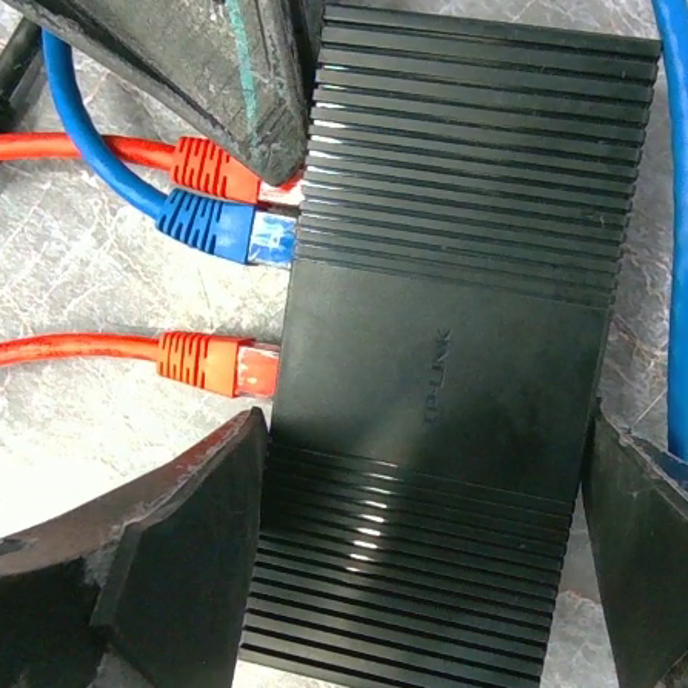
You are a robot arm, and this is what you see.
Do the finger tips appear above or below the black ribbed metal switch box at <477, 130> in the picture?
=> Below.
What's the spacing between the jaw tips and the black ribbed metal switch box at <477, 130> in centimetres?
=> About 6.3 centimetres.
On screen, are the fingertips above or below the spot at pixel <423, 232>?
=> Below.
